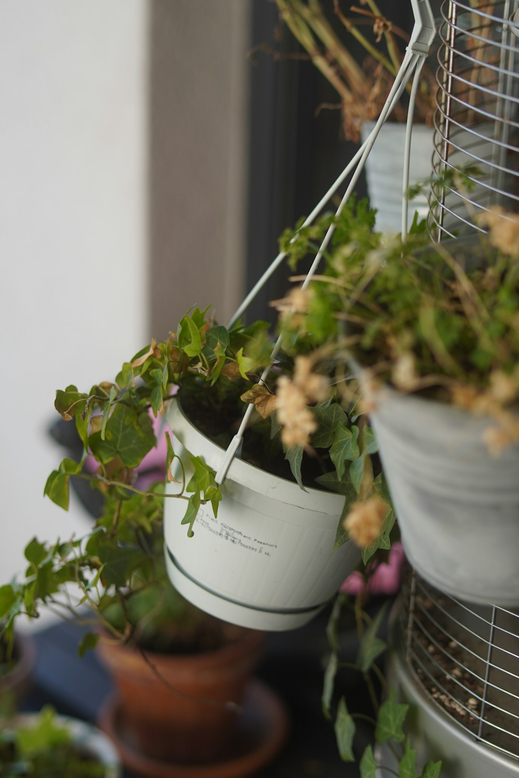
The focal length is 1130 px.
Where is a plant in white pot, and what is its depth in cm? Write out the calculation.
Location: (260, 491)
Edges: (133, 360), (335, 591)
Size in the image = sqrt((335 - 133)^2 + (591 - 360)^2) = 307 px
Real size ≈ 22.6 cm
Distance from the camera = focal length * real size / size in the image = 1130 * 22.6 / 307 = 83.2 cm
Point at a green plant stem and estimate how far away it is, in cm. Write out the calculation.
Location: (127, 487)
Edges: (71, 474), (205, 502)
Size in the image = sqrt((205 - 71)^2 + (502 - 474)^2) = 137 px
Real size ≈ 10.5 cm
Distance from the camera = focal length * real size / size in the image = 1130 * 10.5 / 137 = 86.6 cm
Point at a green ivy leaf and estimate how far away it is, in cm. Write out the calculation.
Location: (372, 642)
Edges: (363, 671), (384, 602)
Size in the image = sqrt((384 - 363)^2 + (671 - 602)^2) = 72 px
Real size ≈ 6.1 cm
Distance from the camera = focal length * real size / size in the image = 1130 * 6.1 / 72 = 95.7 cm
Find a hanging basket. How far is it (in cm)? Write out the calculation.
Location: (258, 504)
Edges: (230, 621), (411, 0)
Size in the image = sqrt((411 - 230)^2 + (621 - 0)^2) = 647 px
Real size ≈ 47.0 cm
Distance from the camera = focal length * real size / size in the image = 1130 * 47.0 / 647 = 82.1 cm
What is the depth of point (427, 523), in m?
0.649
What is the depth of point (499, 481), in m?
0.613
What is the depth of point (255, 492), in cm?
79.5
